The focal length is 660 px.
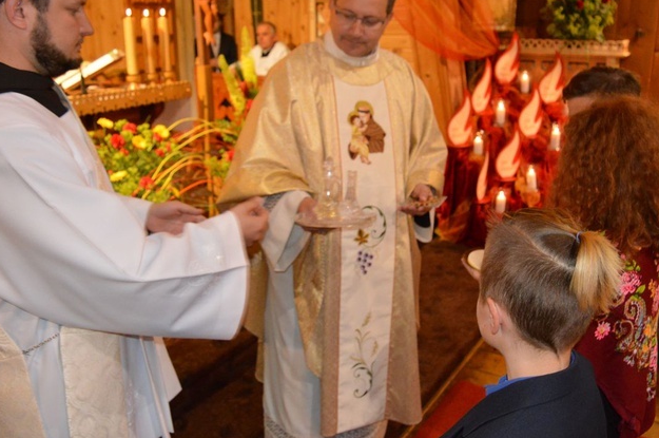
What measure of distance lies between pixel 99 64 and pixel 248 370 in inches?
84.9

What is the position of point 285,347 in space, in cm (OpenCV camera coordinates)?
(-17, 48, 249)

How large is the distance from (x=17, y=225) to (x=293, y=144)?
1.22 meters

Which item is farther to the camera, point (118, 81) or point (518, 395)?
point (118, 81)

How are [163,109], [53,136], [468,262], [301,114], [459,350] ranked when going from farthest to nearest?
[163,109] > [459,350] > [301,114] > [468,262] > [53,136]

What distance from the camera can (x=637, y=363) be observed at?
1.72m

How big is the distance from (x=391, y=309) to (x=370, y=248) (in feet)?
0.91

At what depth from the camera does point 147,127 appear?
3104mm

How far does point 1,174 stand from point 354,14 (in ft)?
4.57

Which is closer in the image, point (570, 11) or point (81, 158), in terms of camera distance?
point (81, 158)

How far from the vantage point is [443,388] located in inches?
133

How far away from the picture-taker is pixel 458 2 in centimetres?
452

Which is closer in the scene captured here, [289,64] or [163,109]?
[289,64]

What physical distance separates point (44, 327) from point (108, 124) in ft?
5.61

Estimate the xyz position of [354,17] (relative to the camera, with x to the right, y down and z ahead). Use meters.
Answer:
(0.09, -0.71, 2.32)

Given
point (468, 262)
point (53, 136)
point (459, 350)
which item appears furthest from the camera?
point (459, 350)

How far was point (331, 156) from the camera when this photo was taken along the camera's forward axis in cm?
242

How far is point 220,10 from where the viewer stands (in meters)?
10.3

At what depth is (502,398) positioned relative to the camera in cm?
117

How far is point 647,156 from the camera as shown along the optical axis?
1644 millimetres

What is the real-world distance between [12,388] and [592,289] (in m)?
1.21

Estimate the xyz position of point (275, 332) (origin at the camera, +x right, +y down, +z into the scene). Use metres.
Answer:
(-0.20, 0.43, 2.51)

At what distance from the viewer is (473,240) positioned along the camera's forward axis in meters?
5.24
